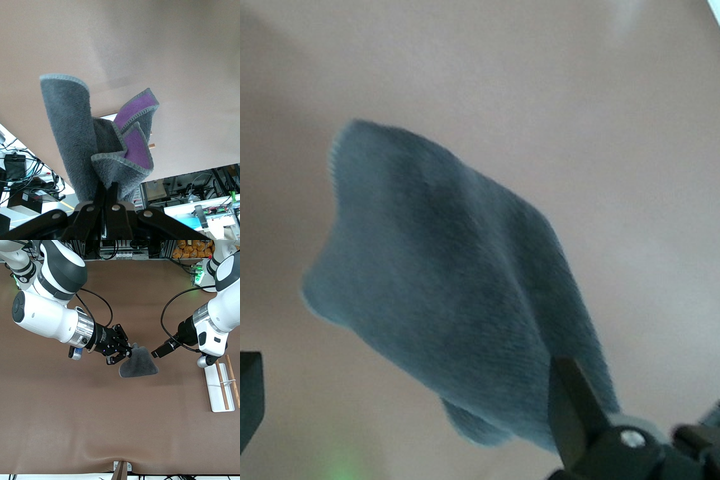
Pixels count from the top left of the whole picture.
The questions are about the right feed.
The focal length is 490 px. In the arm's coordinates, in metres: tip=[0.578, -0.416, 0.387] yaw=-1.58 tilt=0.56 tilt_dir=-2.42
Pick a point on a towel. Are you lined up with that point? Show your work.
Towel: at (445, 269)
Going straight down, the gripper lands at: (375, 315)
Offset right in the picture ~ 0.027 m
Offset up in the picture ~ 0.022 m
Picture right, in the arm's axes = (cos(yaw), sin(yaw)) = (cos(-1.58), sin(-1.58)) = (-0.009, -1.000)
Picture up, in the arm's axes = (-sin(yaw), cos(yaw)) = (1.000, -0.009)
Move = offset right * picture right + offset up * picture up = 0.027 * (-0.009, -1.000) + 0.022 * (1.000, -0.009) = (0.022, -0.027) m
Goal = tip + move = (0.578, -0.416) + (0.022, -0.027) = (0.600, -0.443) m
Length of the move = sqrt(0.022**2 + (-0.027)**2) = 0.035 m
Lined up (within 0.02 m)? 0.035 >= 0.02, so no
